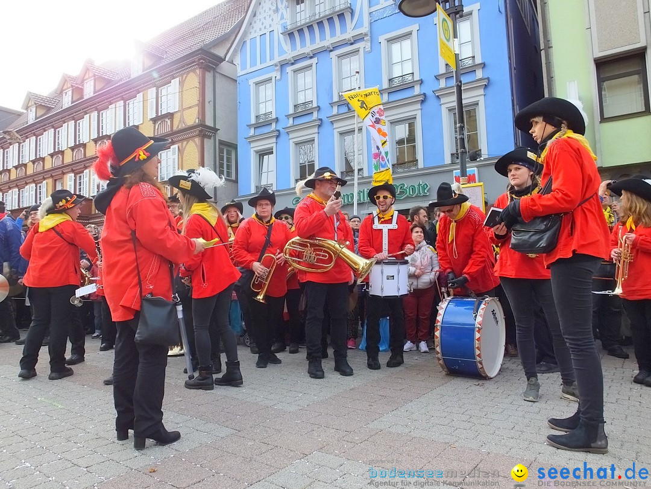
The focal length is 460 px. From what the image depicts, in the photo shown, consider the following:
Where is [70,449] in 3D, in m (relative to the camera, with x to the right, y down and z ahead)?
(-1.81, 1.45, 3.27)

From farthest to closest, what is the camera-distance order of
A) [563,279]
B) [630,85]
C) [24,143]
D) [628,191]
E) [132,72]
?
[24,143] > [132,72] > [630,85] > [628,191] > [563,279]

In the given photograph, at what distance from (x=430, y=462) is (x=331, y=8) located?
19.7 metres

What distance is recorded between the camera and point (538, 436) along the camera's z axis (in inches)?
129

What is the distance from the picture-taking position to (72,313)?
20.2ft

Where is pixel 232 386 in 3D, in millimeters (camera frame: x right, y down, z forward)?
(-997, 1513, 4934)

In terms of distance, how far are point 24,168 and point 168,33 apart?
14.9 meters

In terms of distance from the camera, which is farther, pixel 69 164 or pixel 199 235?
pixel 69 164

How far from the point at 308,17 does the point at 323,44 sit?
1.45m

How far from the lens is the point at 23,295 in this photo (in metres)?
9.98

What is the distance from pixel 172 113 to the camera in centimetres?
2380

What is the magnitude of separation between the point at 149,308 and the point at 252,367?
2951 mm

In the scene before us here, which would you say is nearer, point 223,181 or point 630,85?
point 223,181

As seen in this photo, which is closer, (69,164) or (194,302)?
(194,302)

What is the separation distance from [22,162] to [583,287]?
40.2 m

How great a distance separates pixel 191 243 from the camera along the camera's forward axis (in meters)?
3.51

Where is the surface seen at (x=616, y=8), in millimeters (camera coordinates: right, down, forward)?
(8014, -6473, 12672)

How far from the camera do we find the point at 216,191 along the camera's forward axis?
2342 centimetres

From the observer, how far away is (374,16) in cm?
1817

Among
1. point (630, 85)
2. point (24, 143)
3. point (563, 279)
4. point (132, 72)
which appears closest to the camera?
point (563, 279)

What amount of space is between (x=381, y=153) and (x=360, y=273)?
17.4ft

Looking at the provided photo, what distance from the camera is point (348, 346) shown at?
727 cm

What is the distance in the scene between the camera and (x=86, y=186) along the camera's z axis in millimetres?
28531
